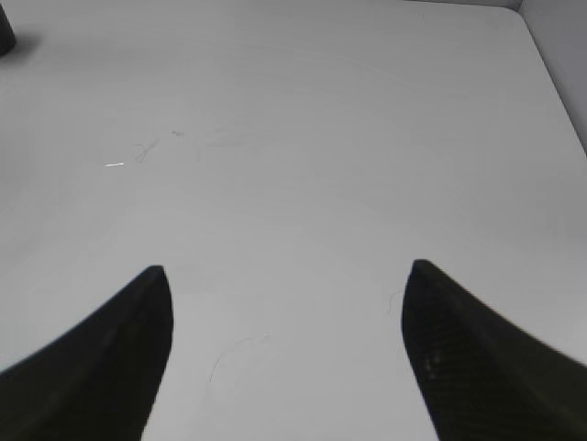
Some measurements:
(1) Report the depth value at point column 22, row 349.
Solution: 30.7 centimeters
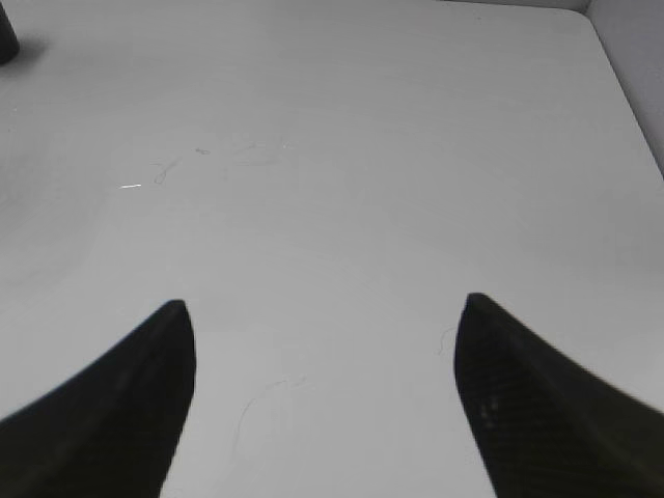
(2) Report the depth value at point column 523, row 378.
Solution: 8.8 centimeters
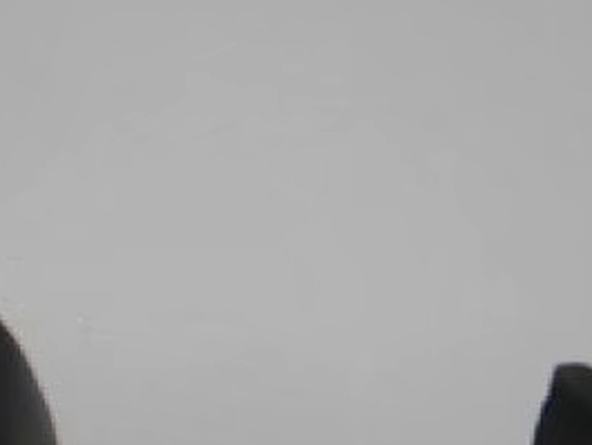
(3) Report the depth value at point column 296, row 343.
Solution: 17.9 centimeters
